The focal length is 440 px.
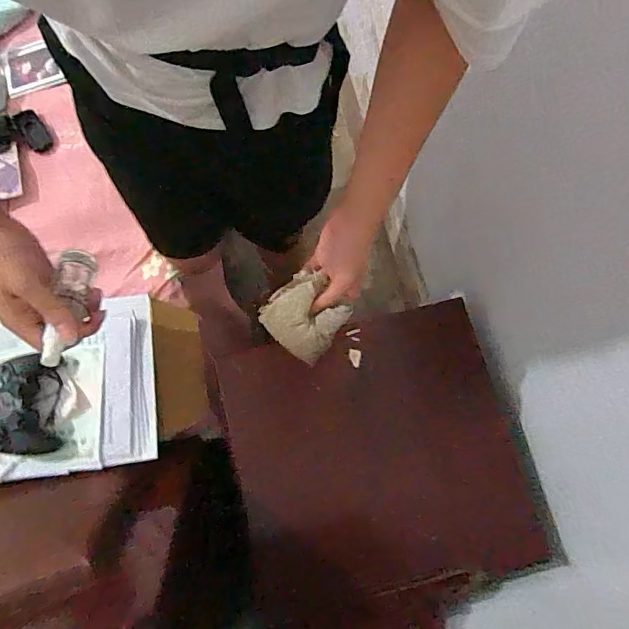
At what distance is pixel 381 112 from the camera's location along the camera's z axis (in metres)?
0.468

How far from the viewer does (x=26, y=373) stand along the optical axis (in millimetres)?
646

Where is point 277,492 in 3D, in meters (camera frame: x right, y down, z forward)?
(-0.064, 0.313, 0.777)

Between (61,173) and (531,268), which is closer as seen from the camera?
(531,268)

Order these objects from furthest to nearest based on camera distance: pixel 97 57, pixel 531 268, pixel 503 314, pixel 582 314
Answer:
pixel 503 314, pixel 531 268, pixel 582 314, pixel 97 57

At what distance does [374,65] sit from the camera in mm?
458

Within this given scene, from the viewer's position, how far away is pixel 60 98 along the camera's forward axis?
102.5 cm

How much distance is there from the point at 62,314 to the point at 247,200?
420 mm

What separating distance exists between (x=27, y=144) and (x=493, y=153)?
38.63 inches

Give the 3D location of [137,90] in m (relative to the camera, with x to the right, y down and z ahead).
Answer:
(-0.199, -0.253, 0.499)

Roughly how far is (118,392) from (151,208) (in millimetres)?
298

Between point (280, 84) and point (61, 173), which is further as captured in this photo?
point (61, 173)

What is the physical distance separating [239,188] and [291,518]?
0.570 meters

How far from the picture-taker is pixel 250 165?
2.359 ft

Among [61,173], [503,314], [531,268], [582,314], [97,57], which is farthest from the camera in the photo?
[61,173]

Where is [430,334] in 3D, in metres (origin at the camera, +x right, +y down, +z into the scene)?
(0.227, 0.040, 0.873)

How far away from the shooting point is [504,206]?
2.501 ft

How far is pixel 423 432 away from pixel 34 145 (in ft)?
3.416

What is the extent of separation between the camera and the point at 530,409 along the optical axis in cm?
80.2

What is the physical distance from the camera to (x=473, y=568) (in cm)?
72.8

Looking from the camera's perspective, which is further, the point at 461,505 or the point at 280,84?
the point at 461,505

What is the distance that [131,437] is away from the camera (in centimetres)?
67.3

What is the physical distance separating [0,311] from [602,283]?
705 millimetres
